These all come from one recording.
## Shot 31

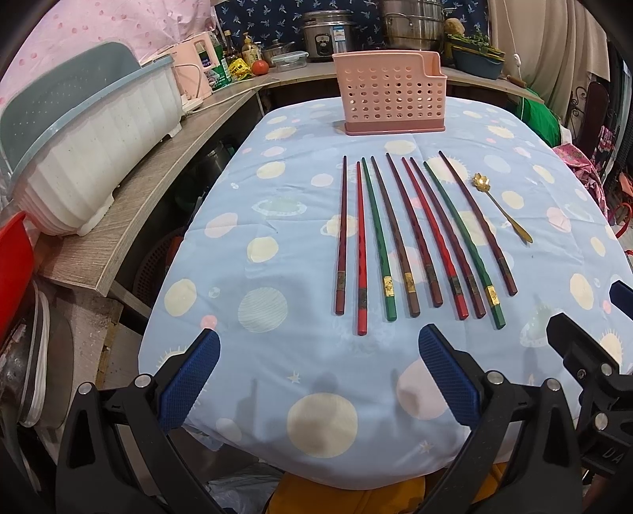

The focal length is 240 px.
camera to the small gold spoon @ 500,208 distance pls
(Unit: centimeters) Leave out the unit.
23.2
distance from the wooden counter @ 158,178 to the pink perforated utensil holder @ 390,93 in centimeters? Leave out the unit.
38.0
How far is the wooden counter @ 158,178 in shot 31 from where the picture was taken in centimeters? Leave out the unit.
29.2
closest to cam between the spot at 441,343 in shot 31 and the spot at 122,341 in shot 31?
spot at 441,343 in shot 31
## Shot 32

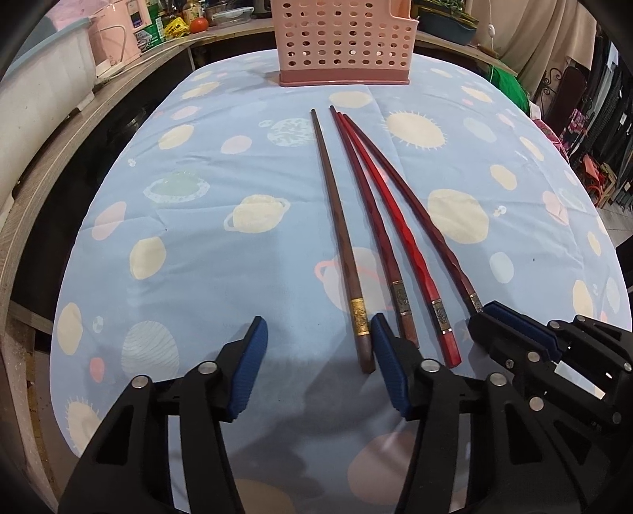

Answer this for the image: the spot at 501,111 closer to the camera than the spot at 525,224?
no
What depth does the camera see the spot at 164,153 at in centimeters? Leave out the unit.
20.2
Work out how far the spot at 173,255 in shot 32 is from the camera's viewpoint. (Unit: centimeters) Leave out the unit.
14.7
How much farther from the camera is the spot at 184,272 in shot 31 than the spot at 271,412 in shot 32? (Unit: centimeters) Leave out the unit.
15.5
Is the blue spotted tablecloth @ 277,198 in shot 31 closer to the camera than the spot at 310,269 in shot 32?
no
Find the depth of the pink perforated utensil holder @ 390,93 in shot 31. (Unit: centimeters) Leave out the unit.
31.2
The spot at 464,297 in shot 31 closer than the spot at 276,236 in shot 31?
yes
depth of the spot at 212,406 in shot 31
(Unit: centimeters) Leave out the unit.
16.4
